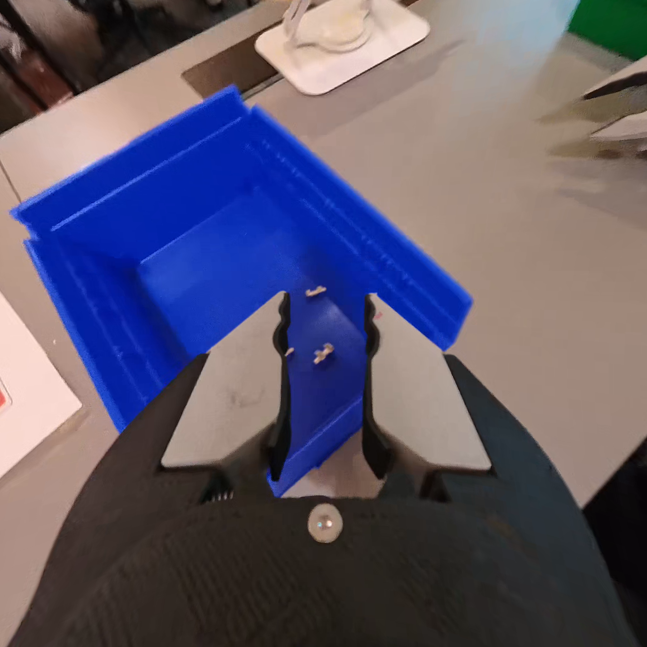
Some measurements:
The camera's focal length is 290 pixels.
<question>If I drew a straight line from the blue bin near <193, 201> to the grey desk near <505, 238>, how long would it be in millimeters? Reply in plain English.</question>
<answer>339 millimeters or so.</answer>
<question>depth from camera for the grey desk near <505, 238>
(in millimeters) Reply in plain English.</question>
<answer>Roughly 307 millimeters from the viewpoint.</answer>
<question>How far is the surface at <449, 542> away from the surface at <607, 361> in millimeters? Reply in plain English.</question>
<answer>About 321 millimeters.</answer>
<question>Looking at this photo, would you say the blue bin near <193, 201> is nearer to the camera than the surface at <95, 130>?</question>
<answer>yes</answer>
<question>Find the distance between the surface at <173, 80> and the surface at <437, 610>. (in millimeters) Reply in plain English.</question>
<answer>Approximately 605 millimeters.</answer>
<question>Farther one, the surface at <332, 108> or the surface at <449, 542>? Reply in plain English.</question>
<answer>I think the surface at <332, 108>.</answer>
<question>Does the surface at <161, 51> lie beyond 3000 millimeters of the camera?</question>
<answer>no</answer>
